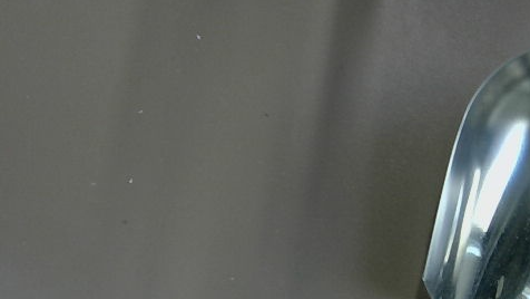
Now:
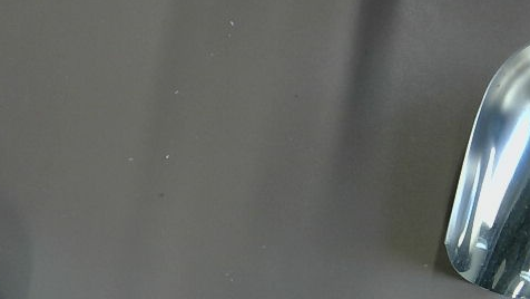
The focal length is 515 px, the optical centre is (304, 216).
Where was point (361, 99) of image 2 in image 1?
[336, 118]
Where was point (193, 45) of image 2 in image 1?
[158, 61]
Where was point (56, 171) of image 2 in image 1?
[15, 197]
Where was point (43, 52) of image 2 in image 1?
[4, 71]
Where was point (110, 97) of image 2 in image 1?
[72, 118]
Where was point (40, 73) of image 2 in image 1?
[0, 93]
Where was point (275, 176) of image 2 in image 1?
[244, 202]
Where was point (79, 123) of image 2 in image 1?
[40, 146]
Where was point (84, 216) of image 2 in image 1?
[43, 245]
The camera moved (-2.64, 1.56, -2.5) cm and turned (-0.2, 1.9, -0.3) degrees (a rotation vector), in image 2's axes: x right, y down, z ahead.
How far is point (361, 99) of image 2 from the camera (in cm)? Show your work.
Match in image 1: (336, 118)
Lens distortion: small
Without the rotation = (336, 118) rotated by (0.2, -1.9, 0.3) degrees = (319, 116)
Shift in x = 319 - 361 = -42 px
Pixels from centre = 319 - 304 = 15 px
Depth = (focal length × move right - pixels from centre × move ahead) / shift = (515 × (-2.64) - 15 × (-2.5)) / (-42) = (-1359.6 - (-37.5)) / (-42) = -1322.1 / (-42) = 31.5 cm
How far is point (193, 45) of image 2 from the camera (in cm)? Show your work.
Match in image 1: (158, 61)
Lens distortion: small
Without the rotation = (158, 61) rotated by (0.2, -1.9, 0.3) degrees = (140, 57)
Shift in x = 140 - 193 = -53 px
Pixels from centre = 140 - 304 = -164 px
Depth = (focal length × move right - pixels from centre × move ahead) / shift = (515 × (-2.64) - (-164) × (-2.5)) / (-53) = (-1359.6 - 410) / (-53) = -1769.6 / (-53) = 33.4 cm
